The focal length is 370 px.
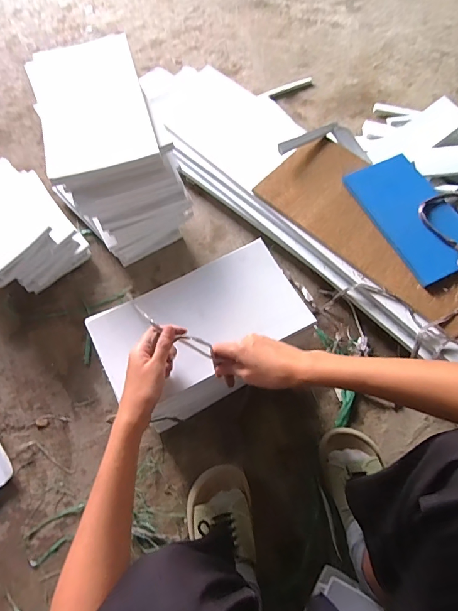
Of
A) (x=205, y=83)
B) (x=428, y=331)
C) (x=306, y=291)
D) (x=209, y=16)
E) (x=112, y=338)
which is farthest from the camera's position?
(x=209, y=16)

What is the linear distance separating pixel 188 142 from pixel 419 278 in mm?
587

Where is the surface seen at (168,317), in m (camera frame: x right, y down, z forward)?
(-0.084, 0.018, 0.502)

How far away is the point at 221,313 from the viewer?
1.693 feet

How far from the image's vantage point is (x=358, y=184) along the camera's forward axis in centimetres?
77.8

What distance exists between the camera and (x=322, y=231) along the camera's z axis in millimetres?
744

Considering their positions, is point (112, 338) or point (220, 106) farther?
point (220, 106)

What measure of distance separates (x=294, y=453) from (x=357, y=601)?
214 mm

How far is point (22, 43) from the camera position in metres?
1.197

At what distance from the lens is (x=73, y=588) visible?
0.958ft

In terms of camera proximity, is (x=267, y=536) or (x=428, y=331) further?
(x=428, y=331)

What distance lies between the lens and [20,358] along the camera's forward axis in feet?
2.340

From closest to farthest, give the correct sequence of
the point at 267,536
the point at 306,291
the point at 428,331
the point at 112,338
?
1. the point at 112,338
2. the point at 267,536
3. the point at 428,331
4. the point at 306,291

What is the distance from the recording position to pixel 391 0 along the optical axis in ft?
4.119

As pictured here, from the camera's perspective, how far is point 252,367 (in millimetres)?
409

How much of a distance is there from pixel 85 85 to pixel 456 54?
1.110 meters

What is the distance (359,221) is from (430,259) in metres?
0.151

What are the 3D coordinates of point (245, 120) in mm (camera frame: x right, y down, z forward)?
(41, -448, 906)

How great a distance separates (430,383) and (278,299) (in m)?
0.235

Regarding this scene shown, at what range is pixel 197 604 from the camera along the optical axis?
0.223 metres

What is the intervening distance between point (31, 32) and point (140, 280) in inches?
41.37

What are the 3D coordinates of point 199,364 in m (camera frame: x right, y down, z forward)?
(-0.039, 0.078, 0.475)

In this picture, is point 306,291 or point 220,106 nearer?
point 306,291
